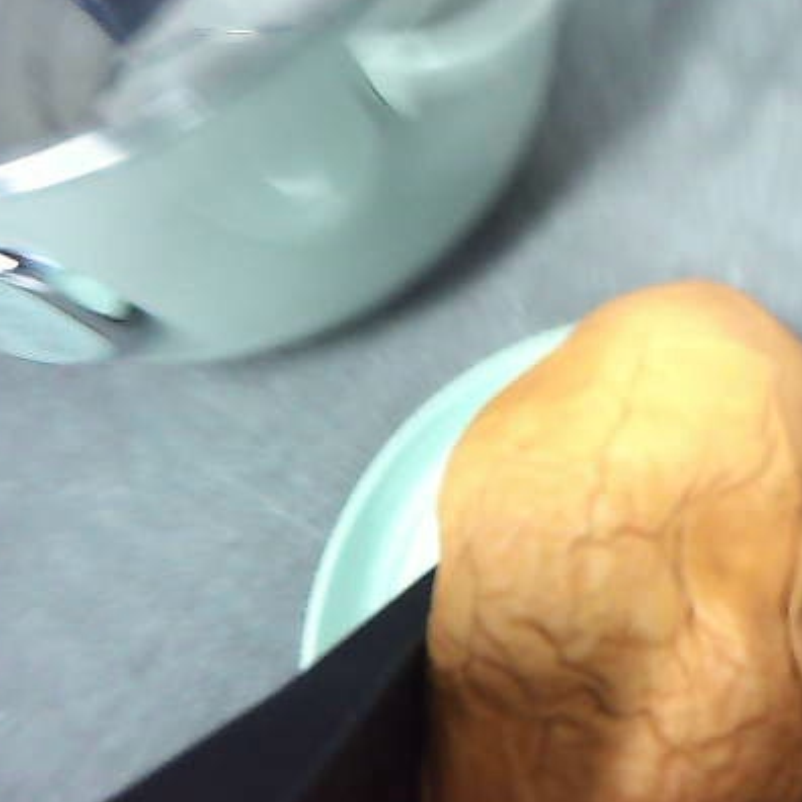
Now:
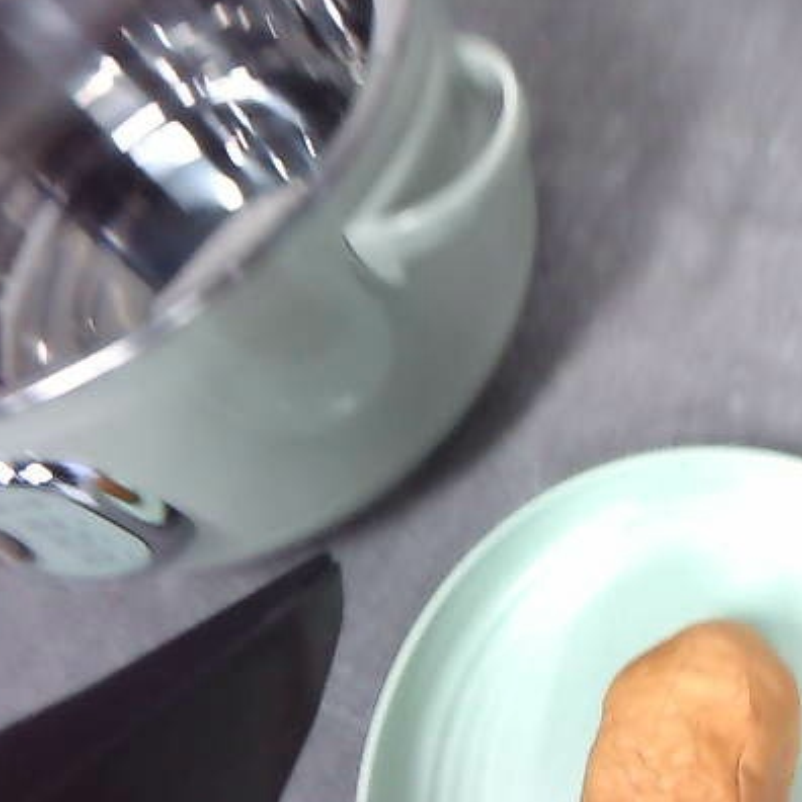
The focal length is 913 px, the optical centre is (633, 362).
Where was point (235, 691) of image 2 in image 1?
on the gripper
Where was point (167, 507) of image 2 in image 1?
[129, 305]
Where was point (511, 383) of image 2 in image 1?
[503, 217]
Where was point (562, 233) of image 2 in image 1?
[575, 61]
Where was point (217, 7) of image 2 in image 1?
out of view
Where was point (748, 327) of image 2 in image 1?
[759, 197]
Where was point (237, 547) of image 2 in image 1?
[203, 348]
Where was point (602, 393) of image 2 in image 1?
[598, 243]
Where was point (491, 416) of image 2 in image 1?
[478, 248]
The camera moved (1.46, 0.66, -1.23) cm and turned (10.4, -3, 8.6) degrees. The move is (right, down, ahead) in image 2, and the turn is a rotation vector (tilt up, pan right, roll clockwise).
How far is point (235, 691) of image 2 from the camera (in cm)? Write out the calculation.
In image 1: it moves with the camera, so can't triangulate
Estimated depth ≈ 9.6 cm
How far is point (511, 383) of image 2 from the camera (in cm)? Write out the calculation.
In image 1: (503, 217)
Lens distortion: small
Corrected for the turn = (503, 217) rotated by (-10.4, 3, -8.6) degrees = (545, 401)
Parallax in x = 545 - 511 = 34 px
Pixels from centre = 545 - 633 = -88 px
Depth = (focal length · move right - pixels from centre · move ahead) / parallax = (913 · 1.46 - (-88) · (-1.23)) / 34 = (1332.98 - 108.24) / 34 = 1224.74 / 34 = 36.0 cm
